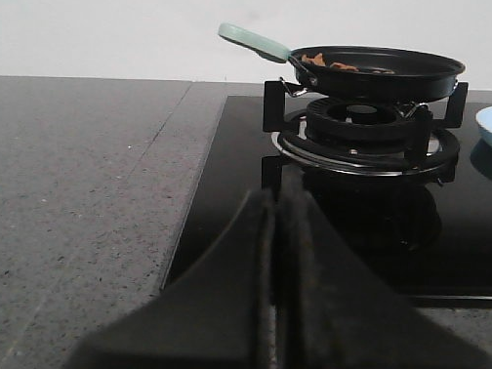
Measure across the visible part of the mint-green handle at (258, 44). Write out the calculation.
Actual size: about 6.3 cm
Edges: (219, 26), (288, 58)
Apparent size = sqrt((288 - 219)^2 + (58 - 26)^2) = 76 px
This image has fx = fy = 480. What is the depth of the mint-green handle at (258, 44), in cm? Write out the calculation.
Depth = focal length * actual size / apparent size = 480 * 6.3 / 76 = 39.8 cm
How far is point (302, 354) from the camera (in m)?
0.07
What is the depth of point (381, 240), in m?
0.31
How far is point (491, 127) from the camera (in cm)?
51.9
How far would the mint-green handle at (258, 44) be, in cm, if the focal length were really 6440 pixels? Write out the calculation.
Depth = focal length * actual size / apparent size = 6440 * 6.3 / 76 = 533.8 cm
